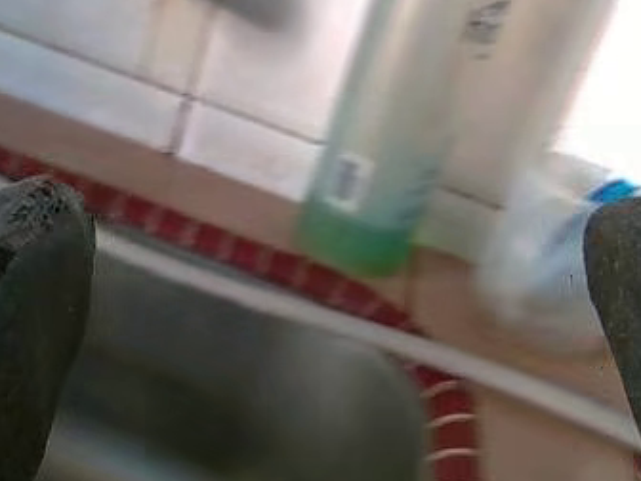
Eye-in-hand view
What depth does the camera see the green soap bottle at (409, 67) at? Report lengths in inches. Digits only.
13.7

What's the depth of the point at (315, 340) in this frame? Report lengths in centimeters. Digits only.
36.1

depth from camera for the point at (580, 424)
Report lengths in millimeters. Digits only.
343

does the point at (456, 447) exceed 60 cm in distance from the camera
Nope

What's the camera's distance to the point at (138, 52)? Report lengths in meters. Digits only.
0.427

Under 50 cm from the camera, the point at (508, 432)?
Yep

